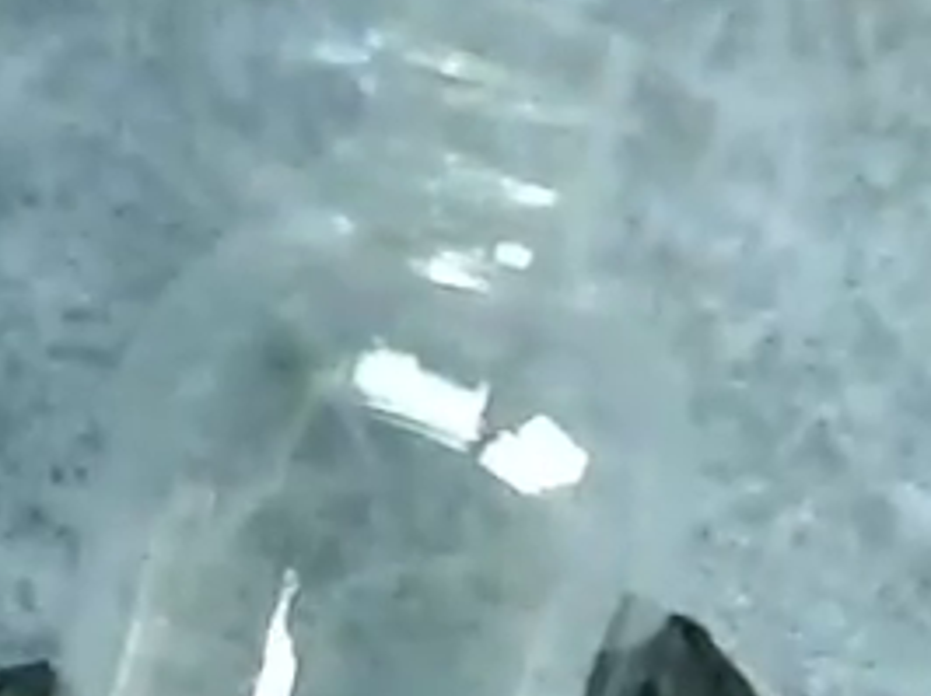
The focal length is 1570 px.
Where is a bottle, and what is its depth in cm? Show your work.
Pixel: (309, 435)
Edges: (87, 593), (583, 683)
Size in pixels = sqrt((583 - 87)**2 + (683 - 593)**2) = 504 px
Real size ~ 4.1 cm
Distance = focal length * real size / size in pixels = 1570 * 4.1 / 504 = 12.8 cm
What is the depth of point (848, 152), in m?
0.129
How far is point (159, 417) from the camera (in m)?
0.129
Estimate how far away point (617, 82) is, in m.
0.128
